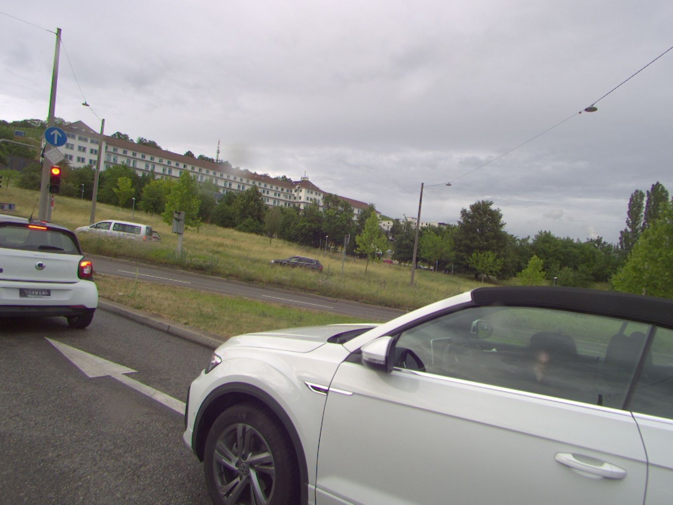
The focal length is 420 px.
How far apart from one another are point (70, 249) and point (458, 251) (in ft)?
253

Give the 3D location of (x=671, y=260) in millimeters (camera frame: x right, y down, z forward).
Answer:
(21322, 470, 25106)

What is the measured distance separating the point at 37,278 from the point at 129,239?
2112 cm

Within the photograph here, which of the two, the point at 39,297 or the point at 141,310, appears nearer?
the point at 39,297

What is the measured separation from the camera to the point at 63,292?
5.99m

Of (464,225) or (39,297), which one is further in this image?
(464,225)

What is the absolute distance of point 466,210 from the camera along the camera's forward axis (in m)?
76.5

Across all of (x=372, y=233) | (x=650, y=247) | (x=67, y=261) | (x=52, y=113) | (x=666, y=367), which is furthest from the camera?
(x=372, y=233)

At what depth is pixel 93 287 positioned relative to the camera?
638cm

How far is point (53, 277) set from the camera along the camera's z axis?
5.95 meters

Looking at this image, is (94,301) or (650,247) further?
(650,247)

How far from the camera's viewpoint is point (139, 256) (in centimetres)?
2199

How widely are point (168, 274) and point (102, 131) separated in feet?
96.4

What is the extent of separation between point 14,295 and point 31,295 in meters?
0.18

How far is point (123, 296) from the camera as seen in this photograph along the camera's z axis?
9.84 meters

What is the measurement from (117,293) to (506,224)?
246 ft

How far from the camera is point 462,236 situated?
7497 cm

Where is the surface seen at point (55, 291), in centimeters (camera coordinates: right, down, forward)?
(-381, 52, 589)

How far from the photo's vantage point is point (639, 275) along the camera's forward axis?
89.6ft

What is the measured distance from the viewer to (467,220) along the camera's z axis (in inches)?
2991

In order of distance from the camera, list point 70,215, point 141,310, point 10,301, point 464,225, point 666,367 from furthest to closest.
1. point 464,225
2. point 70,215
3. point 141,310
4. point 10,301
5. point 666,367

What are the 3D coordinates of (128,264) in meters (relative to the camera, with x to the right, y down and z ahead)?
(-10.28, 0.57, 21.27)

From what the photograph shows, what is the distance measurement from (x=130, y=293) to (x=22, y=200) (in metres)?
66.6
